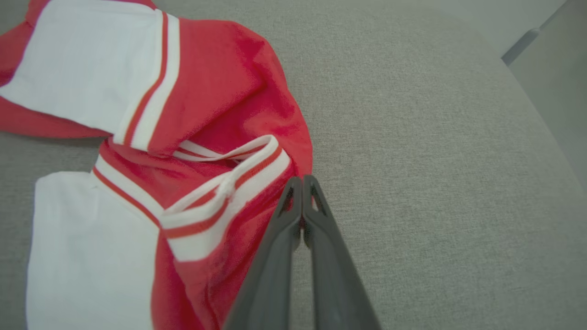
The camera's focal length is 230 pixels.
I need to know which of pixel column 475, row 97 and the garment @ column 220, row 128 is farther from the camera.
pixel column 475, row 97
